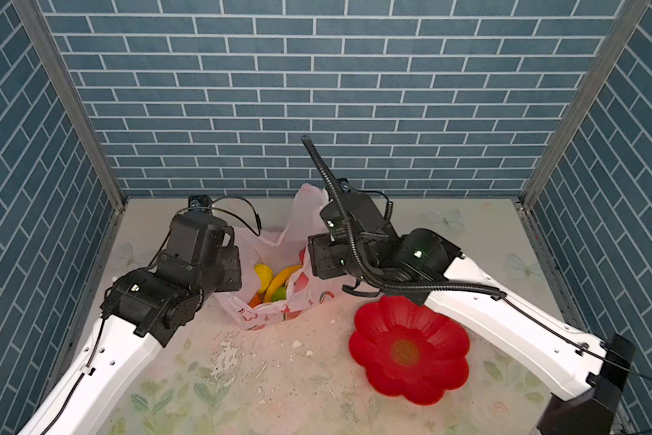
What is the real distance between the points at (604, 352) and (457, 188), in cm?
86.5
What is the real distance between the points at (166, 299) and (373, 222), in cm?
26.0
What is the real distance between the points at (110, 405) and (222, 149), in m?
0.807
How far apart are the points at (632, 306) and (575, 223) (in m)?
0.259
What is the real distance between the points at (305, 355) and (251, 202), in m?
0.435
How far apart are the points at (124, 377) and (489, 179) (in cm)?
110.4
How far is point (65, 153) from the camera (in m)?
1.017
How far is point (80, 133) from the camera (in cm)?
106.8
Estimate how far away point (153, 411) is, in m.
0.857
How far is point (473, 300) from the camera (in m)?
0.475
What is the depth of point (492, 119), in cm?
107.1
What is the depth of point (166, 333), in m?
0.489
